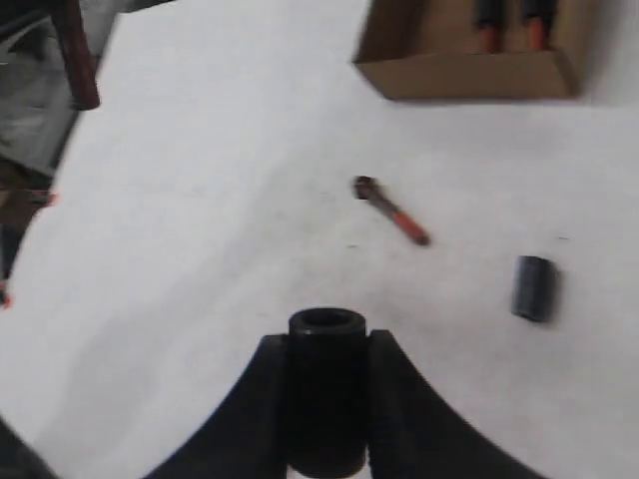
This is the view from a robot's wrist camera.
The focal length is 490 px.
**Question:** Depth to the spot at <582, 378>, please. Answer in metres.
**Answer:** 0.256 m

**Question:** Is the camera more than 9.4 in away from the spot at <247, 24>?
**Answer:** yes

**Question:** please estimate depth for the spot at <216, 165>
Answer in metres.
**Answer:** 0.498 m

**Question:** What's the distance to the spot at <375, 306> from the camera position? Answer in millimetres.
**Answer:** 339 mm

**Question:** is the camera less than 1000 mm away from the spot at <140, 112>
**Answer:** yes

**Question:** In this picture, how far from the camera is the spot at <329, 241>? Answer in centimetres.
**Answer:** 38.2 cm

